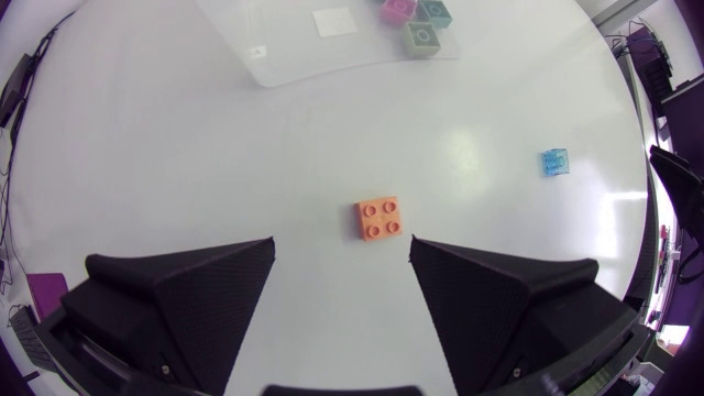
Verify: width of the orange brick > 0.97 inches? Write 1 for yes and 0 for no.

1

The orange brick at (378,218) to the worktop at (165,143), how far?

About 8.4 inches

Camera distance of the worktop?

About 7.9 inches

